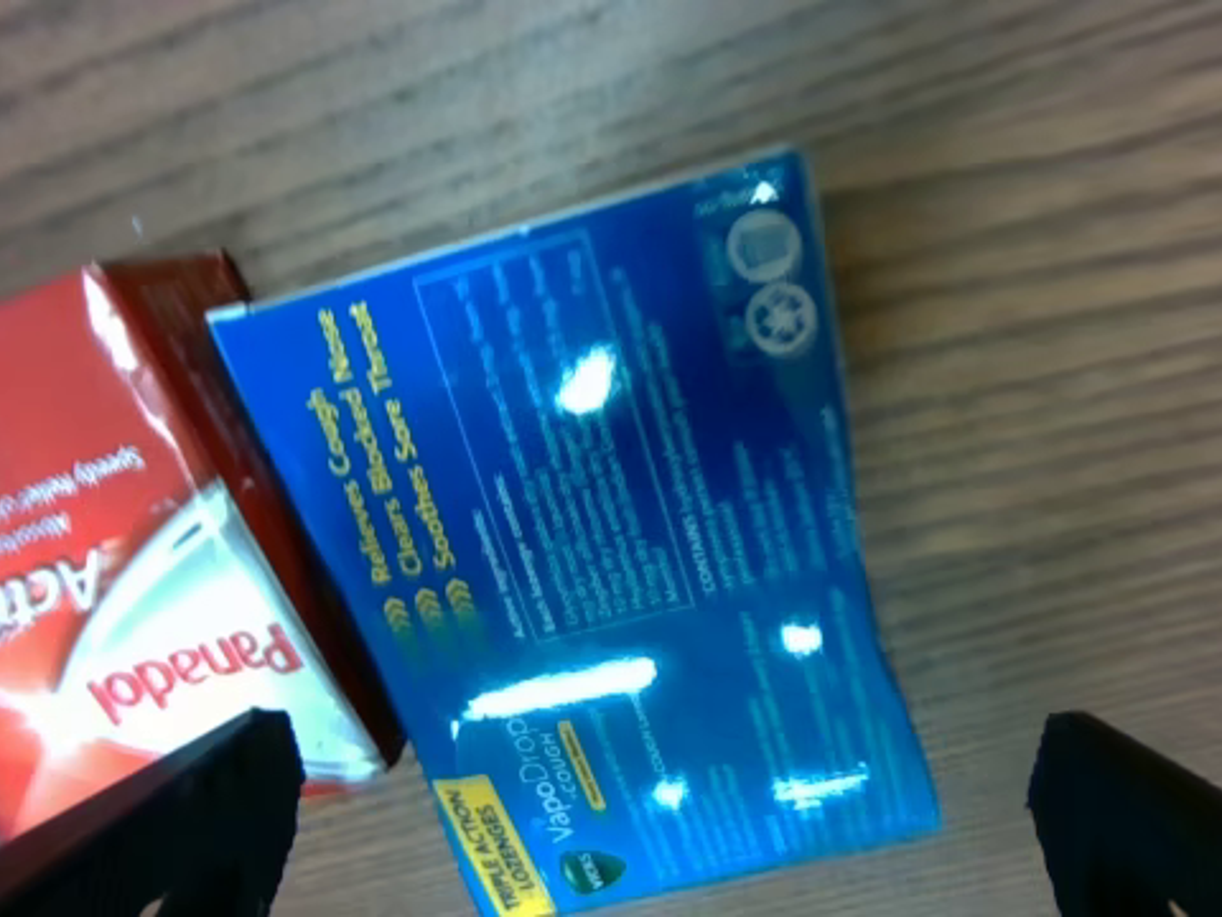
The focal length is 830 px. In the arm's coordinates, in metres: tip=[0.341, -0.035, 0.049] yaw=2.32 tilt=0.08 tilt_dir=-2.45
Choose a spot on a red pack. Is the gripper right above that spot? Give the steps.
Red pack: pixel (77, 556)
Going straight down, the gripper lands at: (653, 636)
Error right in the image: about -0.084 m
Error up in the image: about 0.010 m
Image right, in the arm's axes = (cos(yaw), sin(yaw)) = (cos(2.32), sin(2.32)) = (-0.681, 0.732)
Image up, in the arm's axes = (-sin(yaw), cos(yaw)) = (-0.732, -0.681)
Move = error right * image right + error up * image up = -0.084 * (-0.681, 0.732) + 0.010 * (-0.732, -0.681) = (0.050, -0.068) m
New position = tip + move = (0.341, -0.035) + (0.050, -0.068) = (0.391, -0.103) m
Length of the move = sqrt(0.050^2 + (-0.068)^2) = 0.084 m
Lined up (within 0.02 m)? 0.084 >= 0.02, so no
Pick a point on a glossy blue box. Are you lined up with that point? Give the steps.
Glossy blue box: pixel (546, 398)
Going straight down, the gripper lands at: (653, 636)
Error right in the image: about -0.014 m
Error up in the image: about 0.035 m
Image right, in the arm's axes = (cos(yaw), sin(yaw)) = (cos(2.32), sin(2.32)) = (-0.681, 0.732)
Image up, in the arm's axes = (-sin(yaw), cos(yaw)) = (-0.732, -0.681)
Move = error right * image right + error up * image up = -0.014 * (-0.681, 0.732) + 0.035 * (-0.732, -0.681) = (-0.016, -0.034) m
New position = tip + move = (0.341, -0.035) + (-0.016, -0.034) = (0.325, -0.069) m
Length of the move = sqrt((-0.016)^2 + (-0.034)^2) = 0.038 m
Lined up (within 0.02 m)? 0.038 >= 0.02, so no
